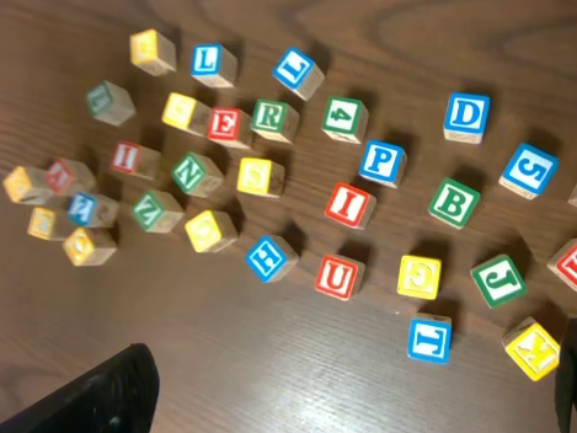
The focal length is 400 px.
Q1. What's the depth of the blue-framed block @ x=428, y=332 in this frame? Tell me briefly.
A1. The blue-framed block @ x=428, y=332 has a depth from the camera of 11.9 in.

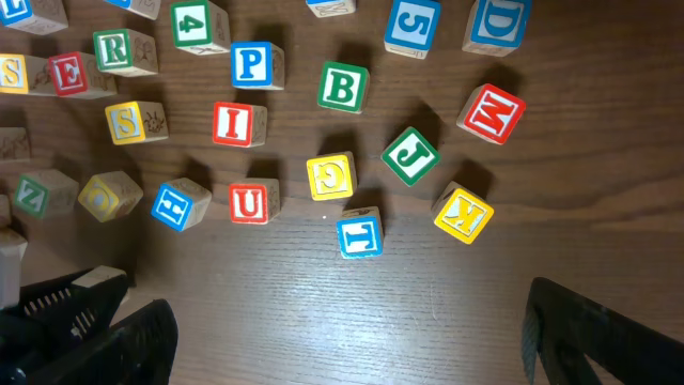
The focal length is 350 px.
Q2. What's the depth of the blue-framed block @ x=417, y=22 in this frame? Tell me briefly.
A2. The blue-framed block @ x=417, y=22 has a depth from the camera of 8.6 in.

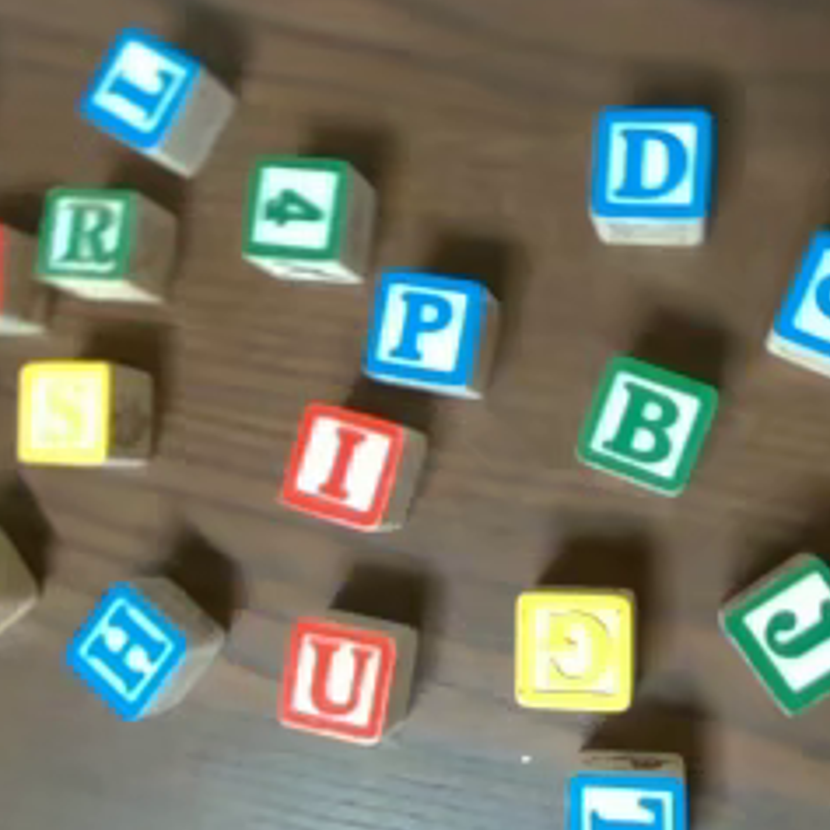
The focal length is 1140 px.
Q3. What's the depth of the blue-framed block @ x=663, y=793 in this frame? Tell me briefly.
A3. The blue-framed block @ x=663, y=793 has a depth from the camera of 11.6 in.

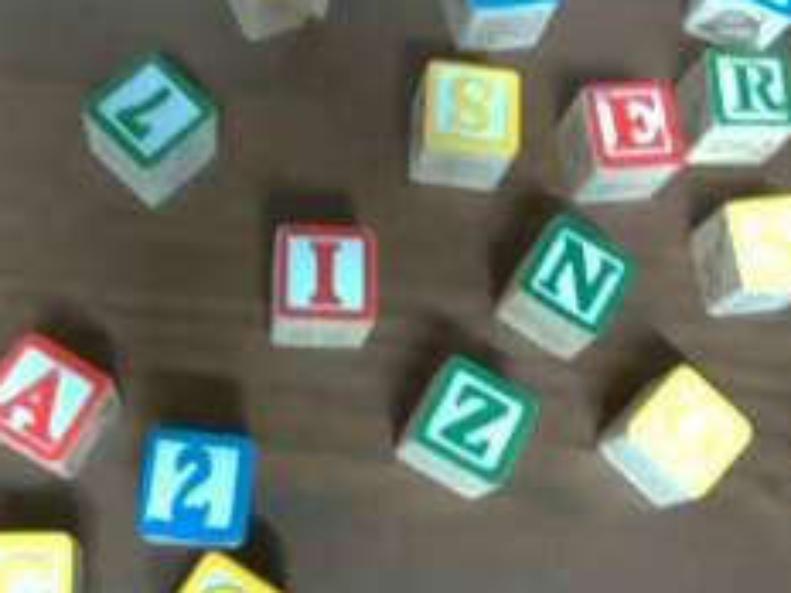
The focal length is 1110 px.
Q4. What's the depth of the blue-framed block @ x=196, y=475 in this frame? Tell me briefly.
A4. The blue-framed block @ x=196, y=475 has a depth from the camera of 12.2 in.

